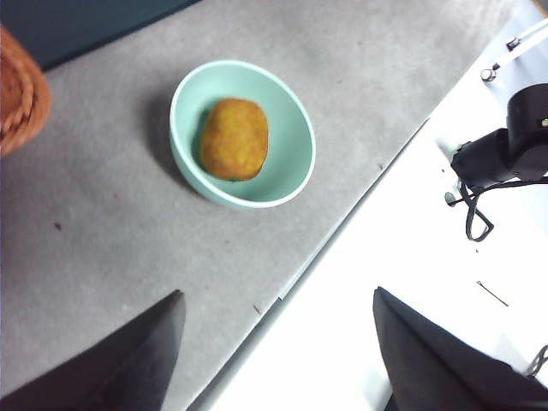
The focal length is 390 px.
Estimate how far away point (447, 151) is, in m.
0.505
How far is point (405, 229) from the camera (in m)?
0.429
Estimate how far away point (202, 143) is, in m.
0.310
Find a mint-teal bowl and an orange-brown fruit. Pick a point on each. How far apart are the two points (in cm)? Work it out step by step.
Mint-teal bowl: pixel (287, 167), depth ≈ 33.5 cm
Orange-brown fruit: pixel (233, 138), depth ≈ 30.3 cm
Gap across the image ≈ 4.7 cm
Depth gap = 33.5 - 30.3 = 3.2 cm
Straight-line distance = sqrt(gap across the image^2 + depth gap^2) = sqrt(4.7^2 + 3.2^2) = 5.7 cm
